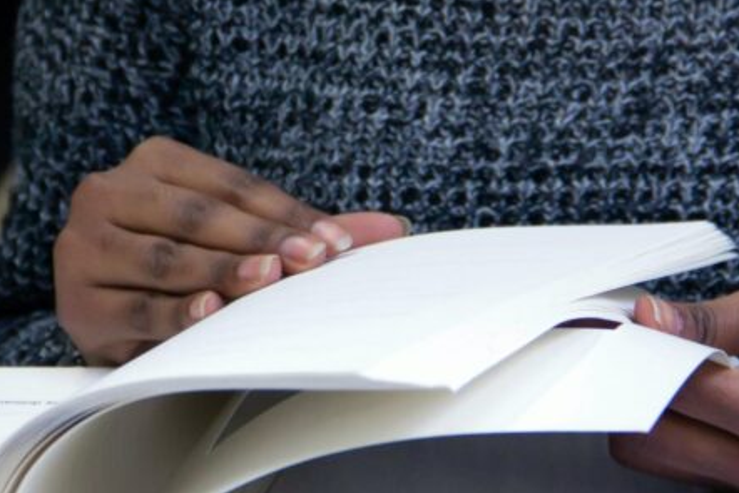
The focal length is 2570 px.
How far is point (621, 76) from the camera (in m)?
1.08
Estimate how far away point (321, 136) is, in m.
1.11
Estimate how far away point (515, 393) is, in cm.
77.0
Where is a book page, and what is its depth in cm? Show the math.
Location: (417, 308)
Endpoints: (101, 390), (726, 236)
Apparent span = sqrt((726 - 101)**2 + (390 - 236)**2) = 644 px
True span ~ 20.0 cm
Distance from the camera = focal length * true span / apparent span = 2570 * 20.0 / 644 = 79.8 cm
